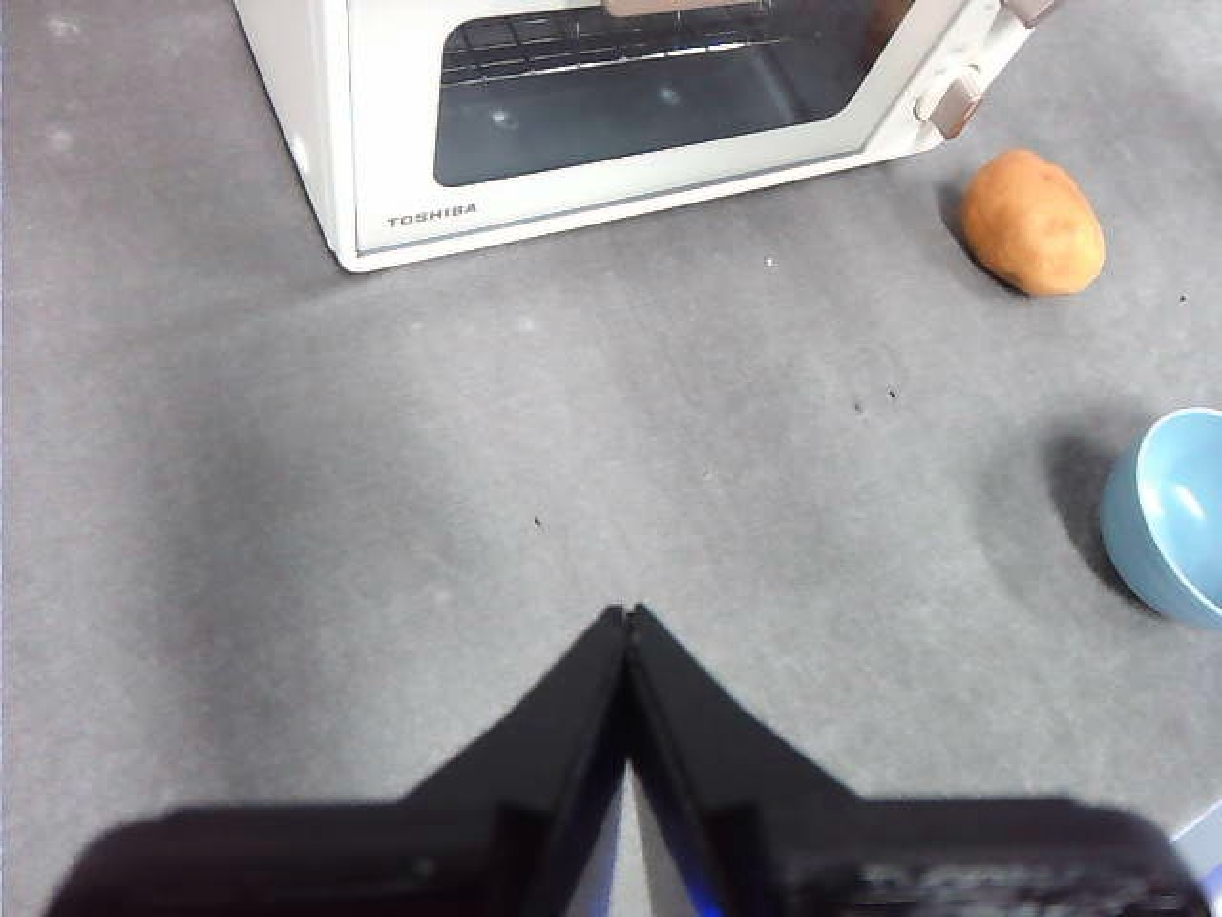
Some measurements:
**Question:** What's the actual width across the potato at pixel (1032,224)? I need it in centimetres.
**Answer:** 9.6 centimetres.

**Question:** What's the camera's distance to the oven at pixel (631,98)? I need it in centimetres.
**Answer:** 48.5 centimetres.

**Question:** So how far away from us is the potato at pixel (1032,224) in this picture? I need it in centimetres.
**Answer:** 50.6 centimetres.

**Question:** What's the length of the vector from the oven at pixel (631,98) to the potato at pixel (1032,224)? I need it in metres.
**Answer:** 0.243 metres.

